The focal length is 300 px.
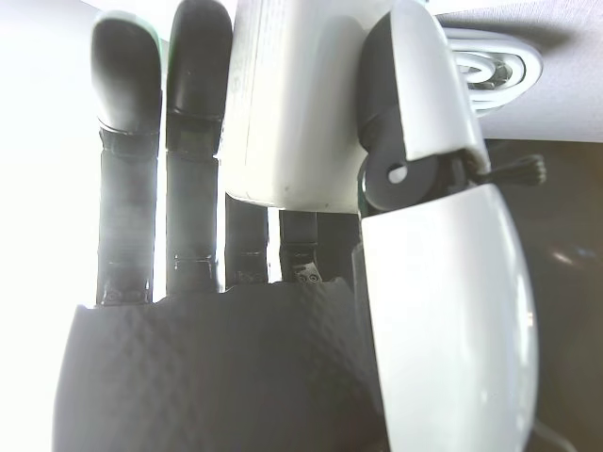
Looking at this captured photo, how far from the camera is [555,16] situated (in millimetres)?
171

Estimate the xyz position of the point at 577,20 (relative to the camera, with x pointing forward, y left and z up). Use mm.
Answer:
(173, -168, 133)

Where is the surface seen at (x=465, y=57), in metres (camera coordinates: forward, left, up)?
(0.191, -0.106, 0.117)

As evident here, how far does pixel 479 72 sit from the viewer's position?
0.21m

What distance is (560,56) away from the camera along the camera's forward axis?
21.9 centimetres

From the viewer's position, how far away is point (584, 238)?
0.55 meters

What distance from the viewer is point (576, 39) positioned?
0.19m

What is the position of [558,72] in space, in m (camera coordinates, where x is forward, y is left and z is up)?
(0.249, -0.223, 0.142)

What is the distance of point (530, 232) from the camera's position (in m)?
0.58

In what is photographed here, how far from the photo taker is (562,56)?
21.9 cm

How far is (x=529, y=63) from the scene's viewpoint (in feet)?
0.63

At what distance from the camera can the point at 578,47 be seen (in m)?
0.20

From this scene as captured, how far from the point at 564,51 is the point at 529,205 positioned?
0.45 meters
